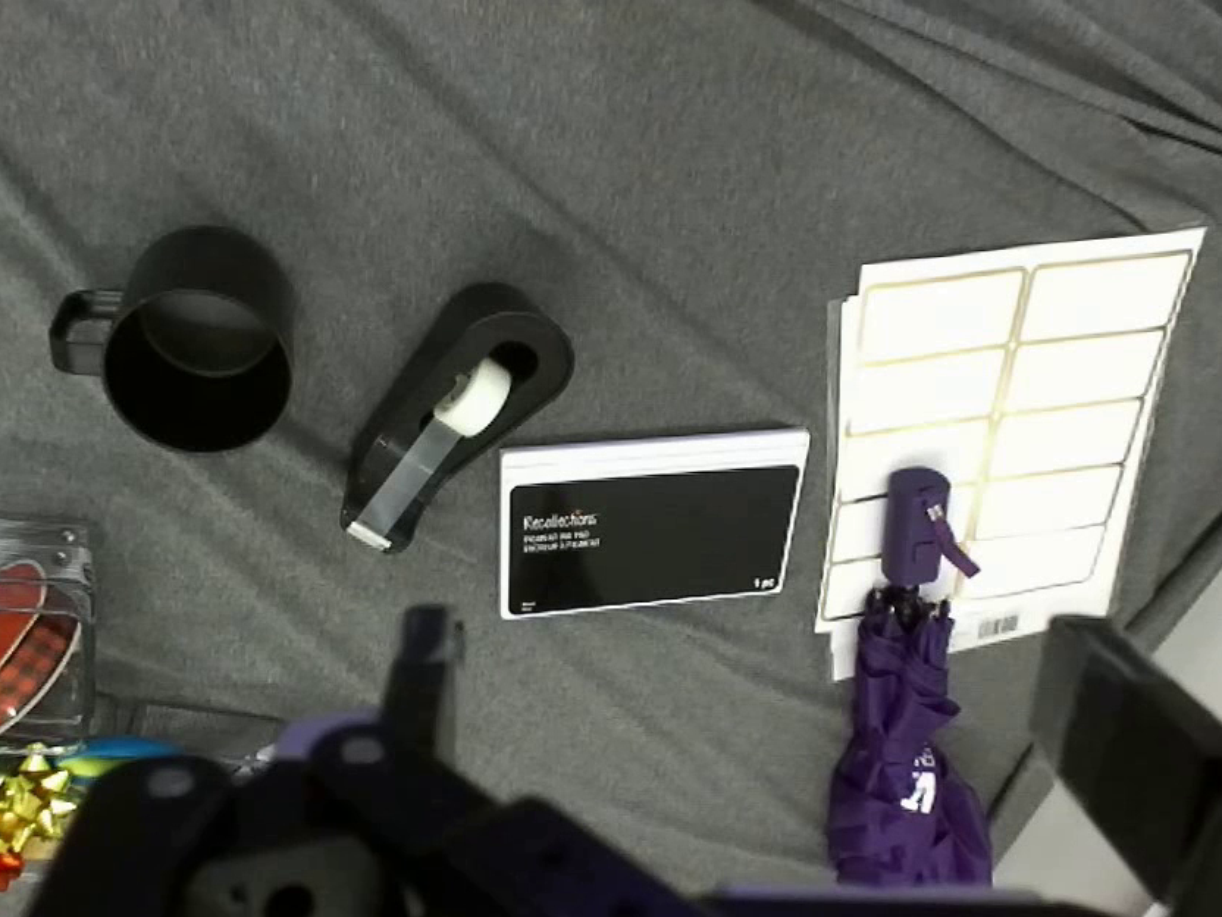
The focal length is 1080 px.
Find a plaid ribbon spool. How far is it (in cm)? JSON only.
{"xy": [2, 703], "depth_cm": 54.4}
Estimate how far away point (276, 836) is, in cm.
11.0
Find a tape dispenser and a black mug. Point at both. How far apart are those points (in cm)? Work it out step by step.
Tape dispenser: pixel (491, 365), depth ≈ 58.2 cm
Black mug: pixel (178, 335), depth ≈ 56.2 cm
Offset across the image ≈ 16.2 cm
Depth offset = 58.2 − 56.2 = 2.0 cm
Distance = √(offset across the image² + depth offset²) = √(16.2² + 2.0²) = 16.3 cm
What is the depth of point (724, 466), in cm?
68.5
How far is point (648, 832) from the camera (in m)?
0.879
